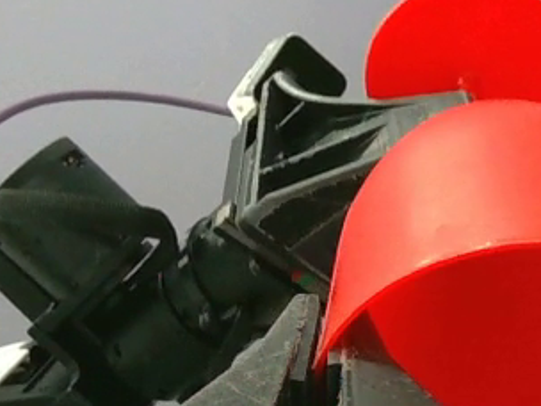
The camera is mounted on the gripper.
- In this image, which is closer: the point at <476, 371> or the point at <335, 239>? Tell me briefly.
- The point at <476, 371>, it seems.
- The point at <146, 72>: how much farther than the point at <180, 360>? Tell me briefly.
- Around 41.0 cm, I think.
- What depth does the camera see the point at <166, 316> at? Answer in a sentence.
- That's 31.5 cm.
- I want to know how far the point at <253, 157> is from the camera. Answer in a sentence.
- That's 27.0 cm.
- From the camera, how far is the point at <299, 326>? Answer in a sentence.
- It's roughly 12.1 cm from the lens.
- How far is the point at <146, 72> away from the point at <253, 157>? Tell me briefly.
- Roughly 49.0 cm.
